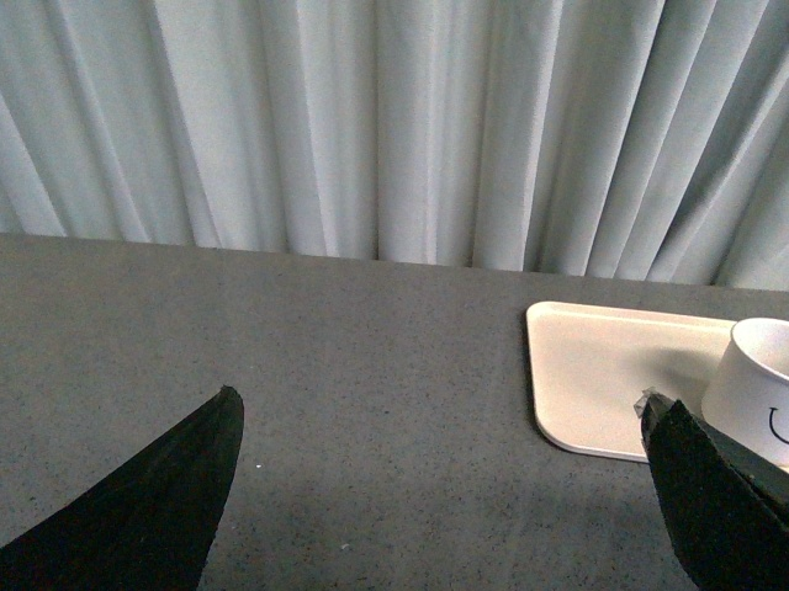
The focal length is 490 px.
[request] Robot self-check: advance 0.5 metres in gripper direction; still short of the mug at [746, 397]? Answer yes or no.
[reply] No
[request] How far do the fingertips need to slide left or right to match up with the mug at [746, 397] (m)? Number only. Positive means right.
[reply] +0.242
